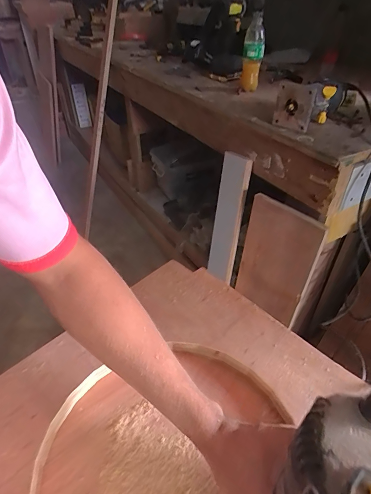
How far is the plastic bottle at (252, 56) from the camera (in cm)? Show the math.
Endpoints: (257, 11), (249, 91)
Actual size ≈ 22.6 cm
Apparent size = √((257 − 249)² + (91 − 11)²) = 80 px
Focal length ≈ 330 px
Distance from the camera = focal length × actual size / apparent size = 330 × 22.6 / 80 = 93.2 cm
